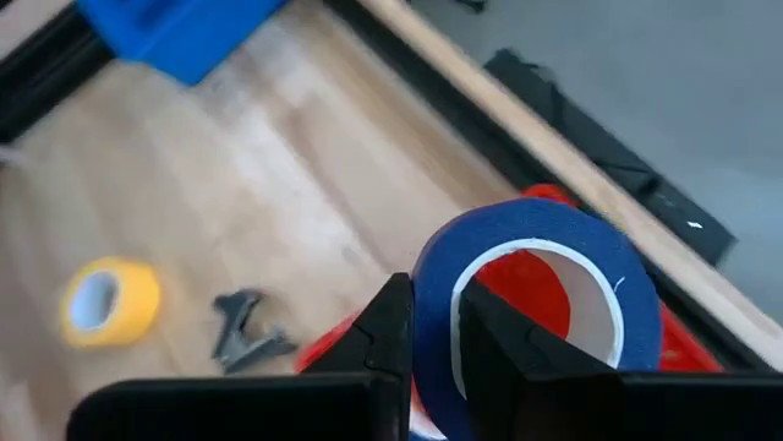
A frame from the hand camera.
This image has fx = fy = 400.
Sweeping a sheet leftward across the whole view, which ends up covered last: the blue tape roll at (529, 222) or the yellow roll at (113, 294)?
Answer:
the yellow roll
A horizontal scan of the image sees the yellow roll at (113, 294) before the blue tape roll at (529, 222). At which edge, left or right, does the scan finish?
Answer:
right
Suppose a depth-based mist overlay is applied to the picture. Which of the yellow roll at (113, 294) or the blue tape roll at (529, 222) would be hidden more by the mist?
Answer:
the yellow roll
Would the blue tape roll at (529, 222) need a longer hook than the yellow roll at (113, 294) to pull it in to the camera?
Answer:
no
